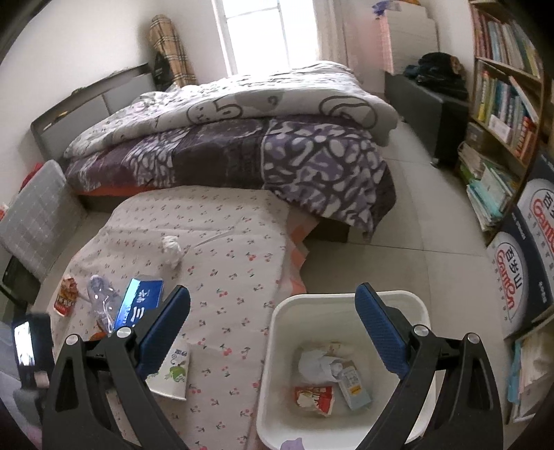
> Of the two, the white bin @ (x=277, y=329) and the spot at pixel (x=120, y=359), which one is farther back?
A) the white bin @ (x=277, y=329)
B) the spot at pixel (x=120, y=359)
A
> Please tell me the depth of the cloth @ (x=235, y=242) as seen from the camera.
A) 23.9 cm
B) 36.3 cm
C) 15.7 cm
B
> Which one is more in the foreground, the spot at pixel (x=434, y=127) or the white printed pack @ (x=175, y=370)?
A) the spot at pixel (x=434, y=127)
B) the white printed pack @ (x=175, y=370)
B
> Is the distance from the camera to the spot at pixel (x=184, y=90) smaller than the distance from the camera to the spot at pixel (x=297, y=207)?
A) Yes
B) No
B
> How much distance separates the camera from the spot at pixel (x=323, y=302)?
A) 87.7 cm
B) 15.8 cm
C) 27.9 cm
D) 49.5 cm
C
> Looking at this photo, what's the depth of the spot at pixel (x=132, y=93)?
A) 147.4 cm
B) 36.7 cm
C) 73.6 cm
A
